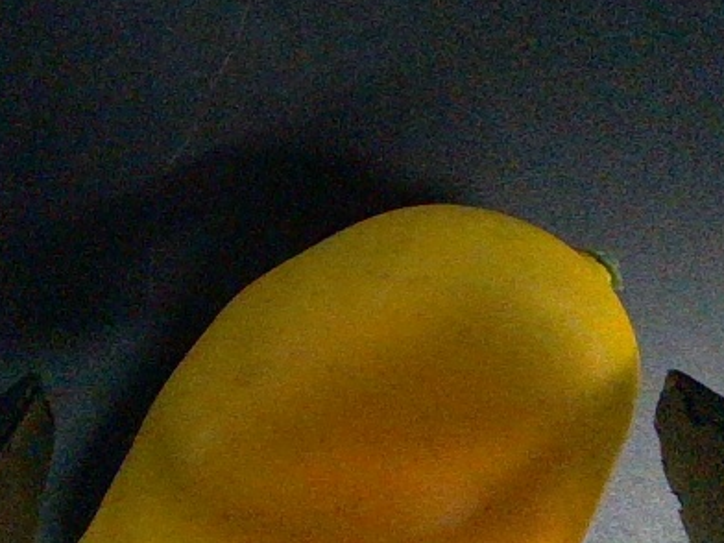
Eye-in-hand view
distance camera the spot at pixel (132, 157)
About 4.9 in.
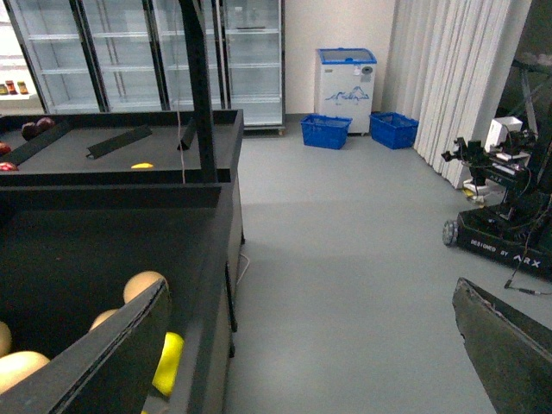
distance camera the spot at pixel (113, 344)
About 2.9 in.
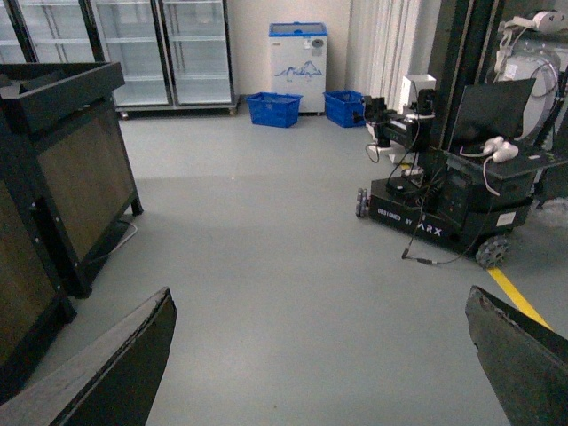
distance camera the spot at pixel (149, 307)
About 3.5 in.
